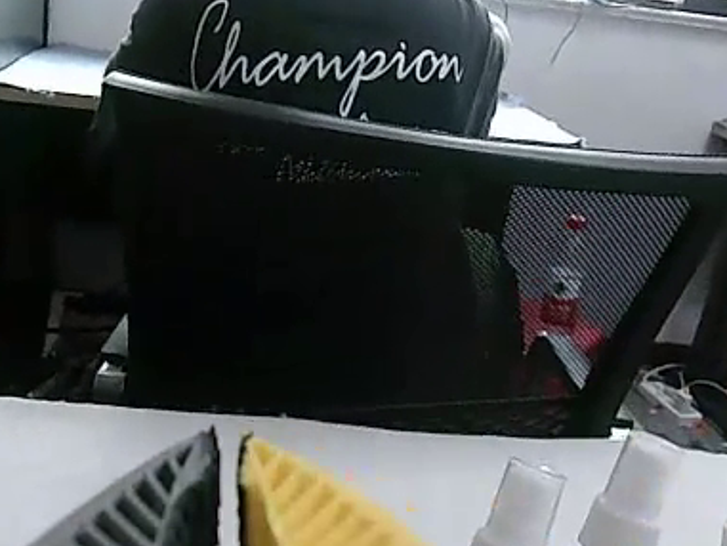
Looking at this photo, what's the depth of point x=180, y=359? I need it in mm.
Approx. 712 millimetres.
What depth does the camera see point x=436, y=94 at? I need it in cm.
Approx. 96.7 centimetres.
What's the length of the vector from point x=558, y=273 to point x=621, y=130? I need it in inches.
Approx. 76.0 inches.
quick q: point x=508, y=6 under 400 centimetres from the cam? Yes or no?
Yes.
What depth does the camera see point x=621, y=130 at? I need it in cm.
Approx. 248.2 centimetres.
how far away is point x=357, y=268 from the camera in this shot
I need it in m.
Approx. 0.655 metres.
